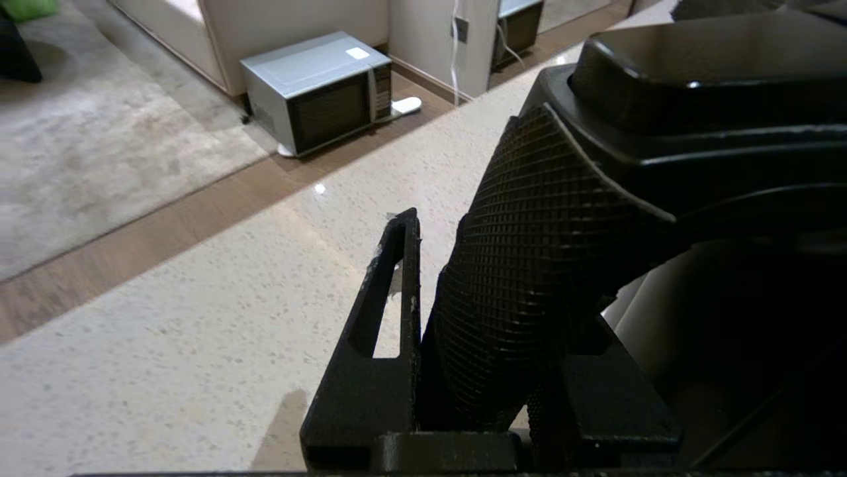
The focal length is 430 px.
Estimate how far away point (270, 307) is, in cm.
28.9
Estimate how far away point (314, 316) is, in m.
0.29
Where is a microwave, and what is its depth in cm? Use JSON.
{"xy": [319, 81], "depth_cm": 148.5}
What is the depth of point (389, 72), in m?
1.63
